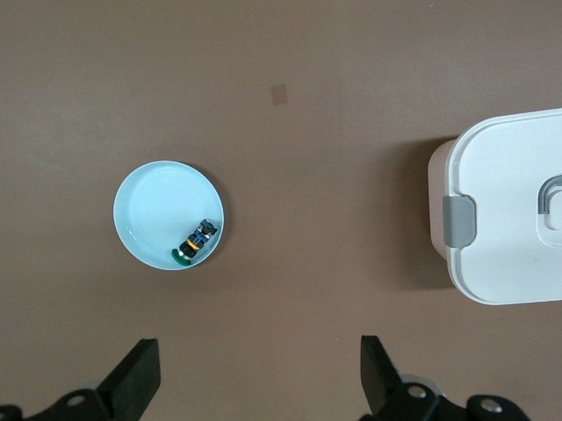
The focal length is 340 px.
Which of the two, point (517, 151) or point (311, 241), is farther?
point (311, 241)

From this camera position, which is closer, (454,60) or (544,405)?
(454,60)

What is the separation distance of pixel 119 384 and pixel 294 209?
1.532 feet

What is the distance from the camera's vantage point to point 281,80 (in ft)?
1.75

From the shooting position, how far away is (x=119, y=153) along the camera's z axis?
56.3 cm

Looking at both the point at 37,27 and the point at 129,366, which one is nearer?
the point at 129,366

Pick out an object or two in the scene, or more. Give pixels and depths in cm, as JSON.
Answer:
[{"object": "green cap", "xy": [196, 243], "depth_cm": 54.5}]

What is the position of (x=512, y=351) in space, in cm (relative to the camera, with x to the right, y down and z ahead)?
(40.9, 24.5, 60.3)

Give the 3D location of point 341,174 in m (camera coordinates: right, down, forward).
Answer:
(0.094, -0.066, 0.557)

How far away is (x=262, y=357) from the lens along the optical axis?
619mm

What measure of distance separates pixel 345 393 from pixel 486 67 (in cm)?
60.4

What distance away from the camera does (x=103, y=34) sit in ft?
1.74

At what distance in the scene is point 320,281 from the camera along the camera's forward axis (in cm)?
59.1

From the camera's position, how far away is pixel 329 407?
63.3cm

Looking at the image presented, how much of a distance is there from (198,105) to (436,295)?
20.21 inches

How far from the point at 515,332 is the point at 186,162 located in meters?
0.64

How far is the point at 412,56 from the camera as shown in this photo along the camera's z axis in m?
0.52

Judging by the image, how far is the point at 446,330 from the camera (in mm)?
600
